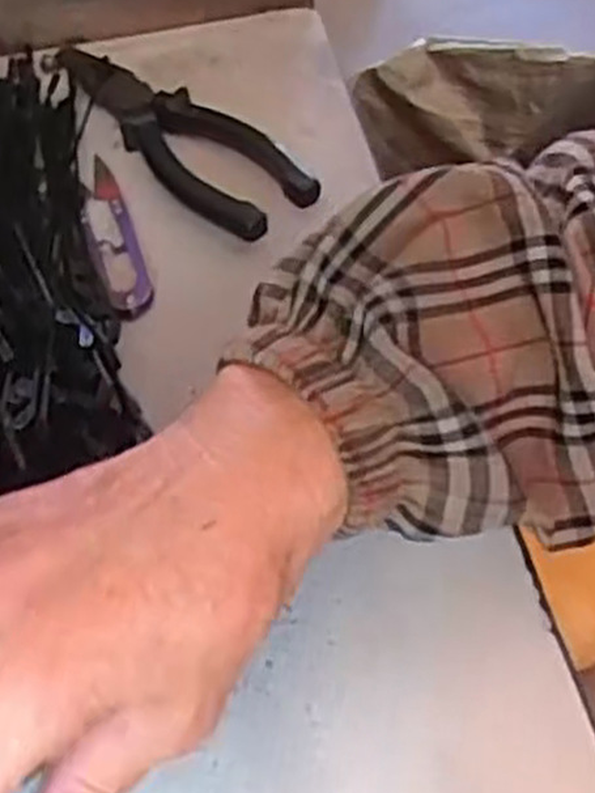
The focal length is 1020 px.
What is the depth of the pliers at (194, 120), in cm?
48.0
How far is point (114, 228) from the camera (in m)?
0.429
